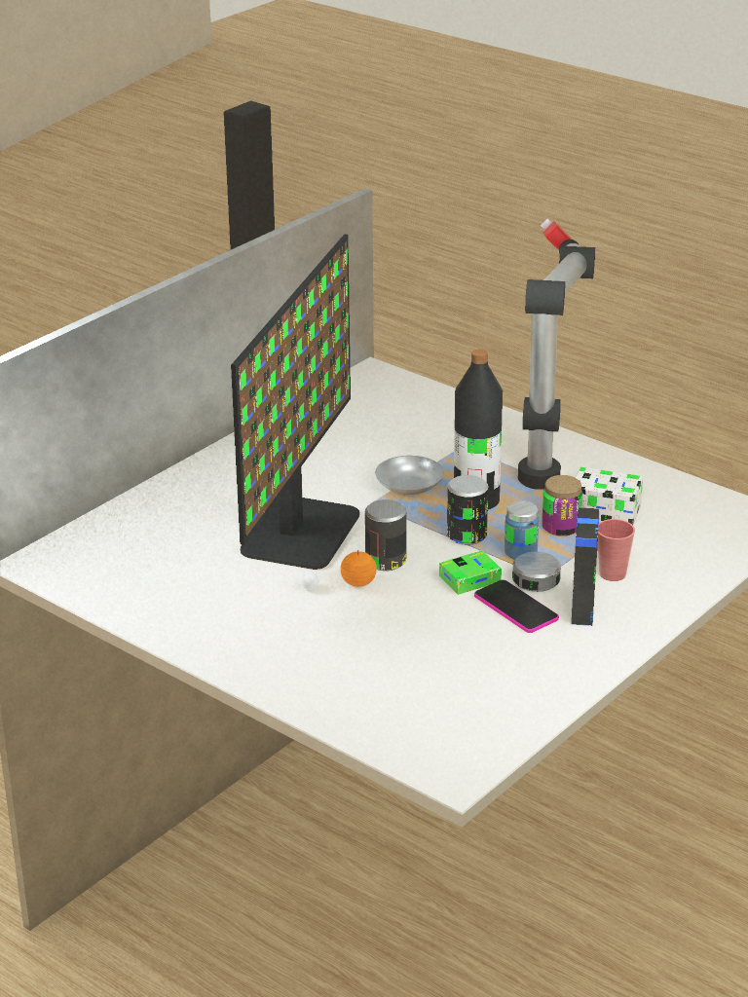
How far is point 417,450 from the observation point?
3.90 m

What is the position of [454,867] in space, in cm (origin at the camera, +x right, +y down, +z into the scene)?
(16.9, 77.7, 414.1)

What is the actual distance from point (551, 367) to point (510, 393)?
2.34m

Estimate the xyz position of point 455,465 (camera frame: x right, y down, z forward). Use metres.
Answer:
(0.152, -0.061, 3.681)

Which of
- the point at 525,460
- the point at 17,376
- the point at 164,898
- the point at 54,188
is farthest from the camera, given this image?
the point at 54,188

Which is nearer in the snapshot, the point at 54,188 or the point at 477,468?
the point at 477,468

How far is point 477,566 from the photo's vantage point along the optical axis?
348.2cm

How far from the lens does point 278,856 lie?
4.17 meters

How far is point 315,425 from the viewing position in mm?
3602

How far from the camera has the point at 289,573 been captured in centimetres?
352.0

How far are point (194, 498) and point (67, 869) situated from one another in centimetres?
85.4

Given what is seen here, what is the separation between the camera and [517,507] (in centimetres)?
352.1

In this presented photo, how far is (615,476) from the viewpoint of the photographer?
3674 millimetres

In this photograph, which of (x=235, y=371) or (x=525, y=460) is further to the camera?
(x=525, y=460)

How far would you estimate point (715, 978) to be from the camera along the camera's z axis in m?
3.86

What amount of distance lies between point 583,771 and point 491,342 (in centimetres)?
216.8

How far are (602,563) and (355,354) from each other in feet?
3.13

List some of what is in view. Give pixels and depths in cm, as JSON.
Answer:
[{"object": "box", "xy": [469, 572], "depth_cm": 346.6}, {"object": "can", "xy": [386, 534], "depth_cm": 348.1}]
